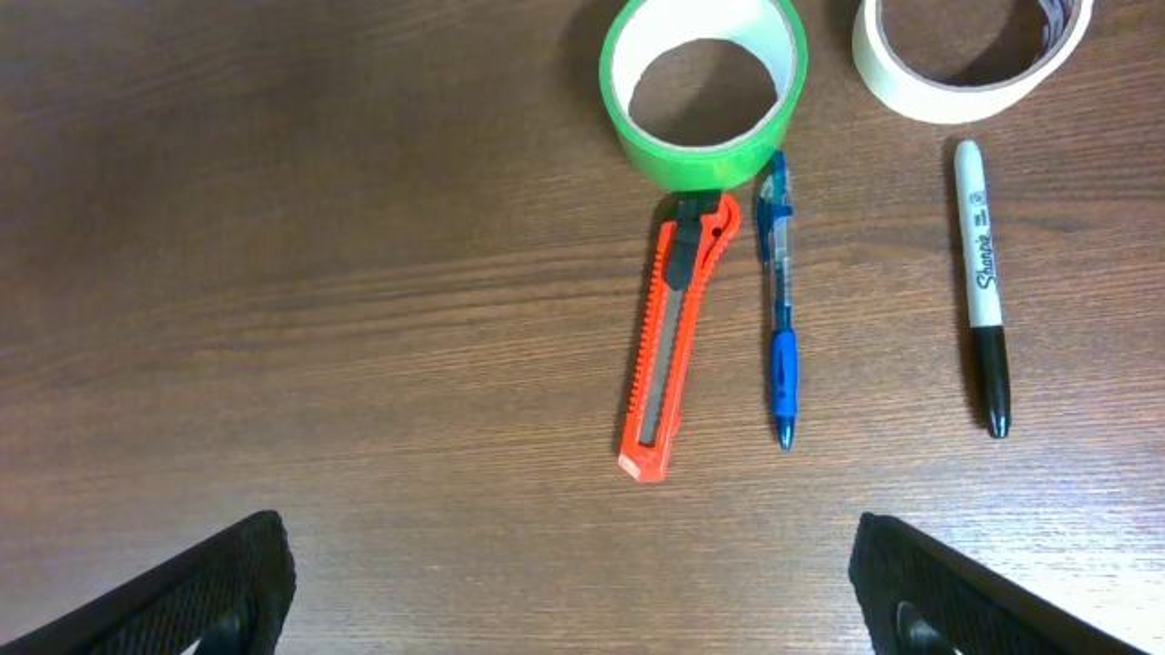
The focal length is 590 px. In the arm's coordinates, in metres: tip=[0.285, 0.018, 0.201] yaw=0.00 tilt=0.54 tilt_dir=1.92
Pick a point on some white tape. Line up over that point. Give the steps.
White tape: pixel (929, 100)
Where the gripper would land: (661, 425)
Gap right in the picture ≈ 0.124 m
Gap up in the picture ≈ 0.150 m
Picture right, in the arm's axes = (cos(yaw), sin(yaw)) = (cos(0.00), sin(0.00)) = (1.000, 0.000)
Picture up, in the arm's axes = (-sin(yaw), cos(yaw)) = (0.000, 1.000)
Move = gap right * picture right + gap up * picture up = 0.124 * (1.000, 0.000) + 0.150 * (0.000, 1.000) = (0.124, 0.150) m
Goal = tip + move = (0.285, 0.018) + (0.124, 0.150) = (0.409, 0.168) m
Distance to move = sqrt(0.124^2 + 0.150^2) = 0.195 m
Lined up to begin with (within 0.02 m)? 0.195 >= 0.02, so no
